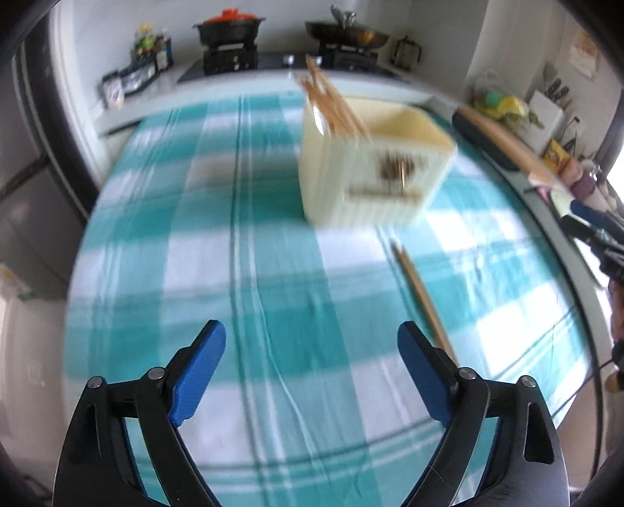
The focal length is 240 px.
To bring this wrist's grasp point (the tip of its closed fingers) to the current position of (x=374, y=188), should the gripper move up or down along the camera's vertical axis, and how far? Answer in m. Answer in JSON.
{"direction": "up", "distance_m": 0.106}

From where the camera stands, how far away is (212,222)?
27.7cm

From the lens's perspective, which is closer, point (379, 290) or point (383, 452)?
point (383, 452)

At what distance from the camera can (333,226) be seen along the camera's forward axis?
0.28 metres

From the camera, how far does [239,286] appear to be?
23.6 cm

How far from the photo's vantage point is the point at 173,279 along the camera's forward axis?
230 millimetres

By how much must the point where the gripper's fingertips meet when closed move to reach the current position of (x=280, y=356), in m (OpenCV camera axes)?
(-0.026, 0.053, 0.072)

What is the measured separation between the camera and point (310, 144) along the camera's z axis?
9.20 inches

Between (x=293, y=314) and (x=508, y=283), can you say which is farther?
(x=508, y=283)

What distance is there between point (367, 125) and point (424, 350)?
297 millimetres

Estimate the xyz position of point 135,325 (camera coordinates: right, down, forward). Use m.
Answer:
(-0.181, 0.070, 0.195)

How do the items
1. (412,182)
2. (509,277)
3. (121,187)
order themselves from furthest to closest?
1. (121,187)
2. (509,277)
3. (412,182)

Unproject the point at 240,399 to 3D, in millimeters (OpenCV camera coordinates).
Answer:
(-60, 122, 176)

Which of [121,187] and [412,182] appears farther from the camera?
[121,187]

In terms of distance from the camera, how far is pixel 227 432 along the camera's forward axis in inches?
6.18

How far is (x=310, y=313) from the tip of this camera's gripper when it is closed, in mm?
99

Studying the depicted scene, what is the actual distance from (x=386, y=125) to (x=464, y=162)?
0.30 m

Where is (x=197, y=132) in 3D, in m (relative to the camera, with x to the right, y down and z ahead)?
(-0.224, -0.252, 0.399)

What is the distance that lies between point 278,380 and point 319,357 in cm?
4.3

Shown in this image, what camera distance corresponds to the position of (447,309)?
0.795 feet

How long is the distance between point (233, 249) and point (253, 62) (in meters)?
0.71

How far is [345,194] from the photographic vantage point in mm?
241

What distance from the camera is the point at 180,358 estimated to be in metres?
0.08

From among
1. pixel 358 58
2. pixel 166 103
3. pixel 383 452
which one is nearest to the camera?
pixel 383 452

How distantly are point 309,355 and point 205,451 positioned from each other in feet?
0.44

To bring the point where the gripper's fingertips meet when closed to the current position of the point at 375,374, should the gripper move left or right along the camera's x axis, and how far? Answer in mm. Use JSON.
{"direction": "right", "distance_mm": 61}

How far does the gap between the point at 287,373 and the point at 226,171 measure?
289 millimetres
